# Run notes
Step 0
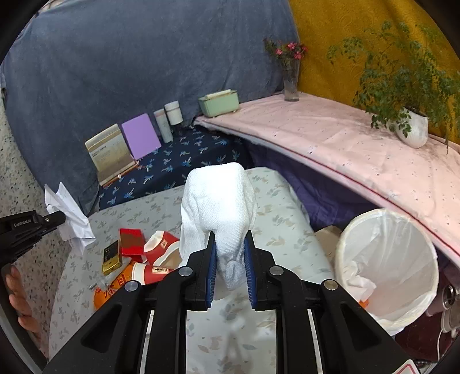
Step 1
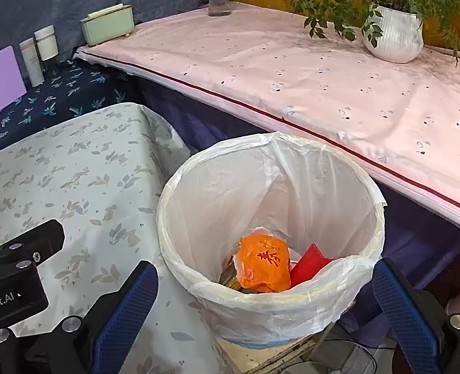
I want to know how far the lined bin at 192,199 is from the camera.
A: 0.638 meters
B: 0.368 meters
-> B
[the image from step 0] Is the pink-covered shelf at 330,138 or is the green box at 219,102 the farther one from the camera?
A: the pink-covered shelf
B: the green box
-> B
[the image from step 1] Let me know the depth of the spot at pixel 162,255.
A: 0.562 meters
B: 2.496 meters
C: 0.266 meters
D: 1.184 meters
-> C
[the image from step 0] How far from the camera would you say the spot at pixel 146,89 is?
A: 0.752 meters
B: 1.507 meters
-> A
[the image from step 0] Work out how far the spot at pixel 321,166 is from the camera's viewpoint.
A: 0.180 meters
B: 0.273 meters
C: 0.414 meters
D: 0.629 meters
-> C
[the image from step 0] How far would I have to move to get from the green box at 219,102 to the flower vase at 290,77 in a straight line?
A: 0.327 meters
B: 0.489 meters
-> B
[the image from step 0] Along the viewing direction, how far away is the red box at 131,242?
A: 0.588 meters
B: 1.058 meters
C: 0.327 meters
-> C
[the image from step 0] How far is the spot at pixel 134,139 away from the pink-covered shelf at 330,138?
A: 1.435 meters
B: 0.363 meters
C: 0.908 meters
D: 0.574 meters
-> C
